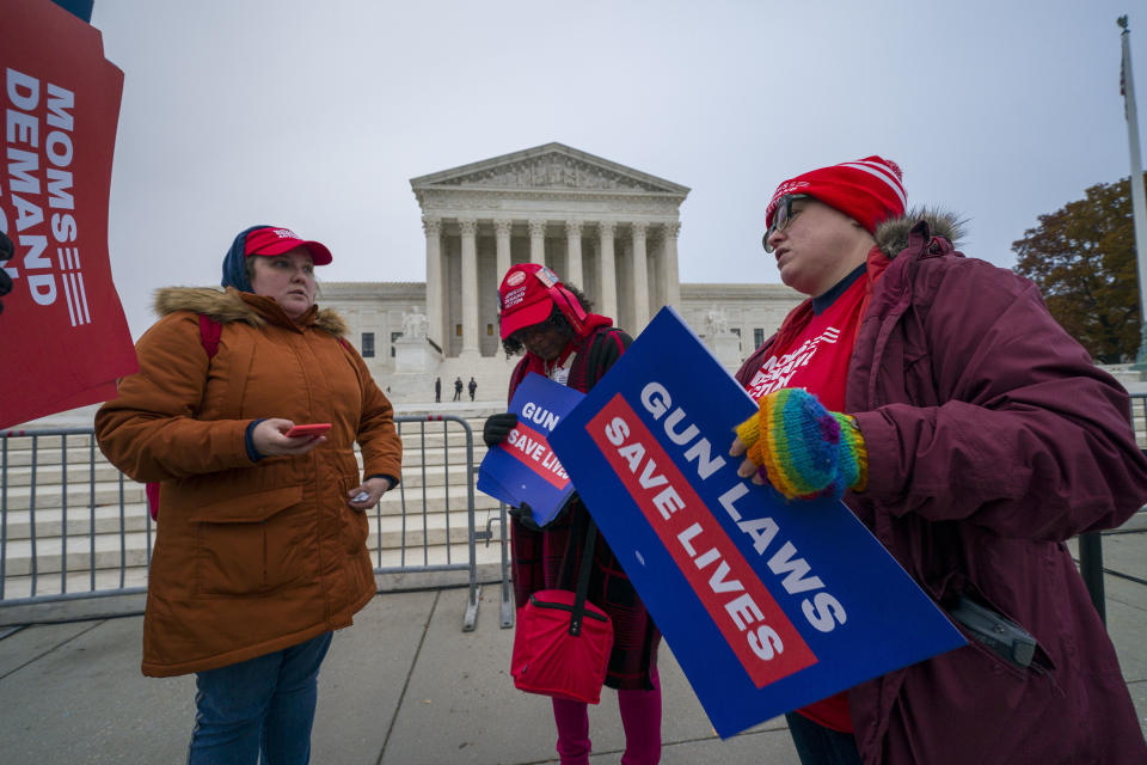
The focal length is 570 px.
**Which one is more in the foreground, the red cooler bag at [563, 637] or the red t-shirt at [828, 384]?**
the red t-shirt

**Tell me the distance from the camera to the rainbow striped mitten at [805, 446].**
736 millimeters

**distance from camera to the red knit hat with pom at [851, 190]?**
1044 millimeters

**What is the range offset of the red baseball cap at [283, 244] behind the point at [1108, 434]?**
672 millimeters

**Is the point at [158, 389] more remote from the camera than the point at [803, 450]? Return a boolean.**
true

**I'd like the distance from the camera to the point at [828, 565].**
783 millimeters

**What's the distance between the red t-shirt at [828, 384] and the red knit hat with pom at [851, 190]?**
377 millimeters

